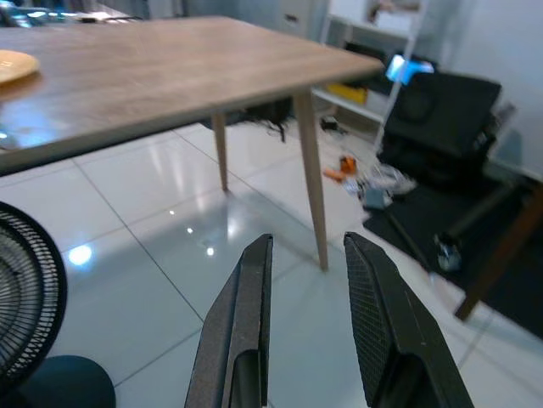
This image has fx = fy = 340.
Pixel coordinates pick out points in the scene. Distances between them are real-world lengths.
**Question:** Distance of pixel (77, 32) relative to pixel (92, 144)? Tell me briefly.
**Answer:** Around 0.583 metres, point to point.

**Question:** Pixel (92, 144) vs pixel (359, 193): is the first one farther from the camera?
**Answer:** no

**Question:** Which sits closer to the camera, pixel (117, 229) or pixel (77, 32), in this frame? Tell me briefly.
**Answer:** Pixel (77, 32), I think.

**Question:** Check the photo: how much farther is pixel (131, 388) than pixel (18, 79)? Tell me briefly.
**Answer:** Estimated 0.292 metres.

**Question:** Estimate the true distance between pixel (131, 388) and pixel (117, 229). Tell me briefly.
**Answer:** It comes to 0.563 metres.

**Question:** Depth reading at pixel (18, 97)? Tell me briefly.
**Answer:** 0.456 metres, roughly.

